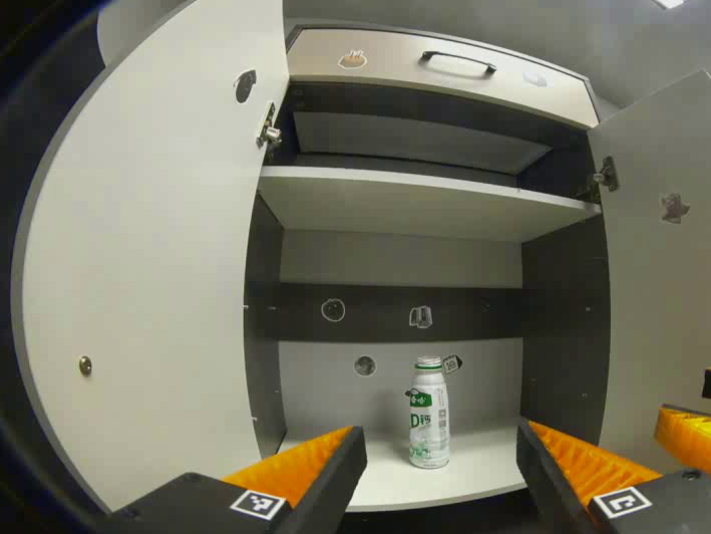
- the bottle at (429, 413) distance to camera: 396 mm
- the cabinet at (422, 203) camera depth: 434 mm
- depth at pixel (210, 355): 231 mm
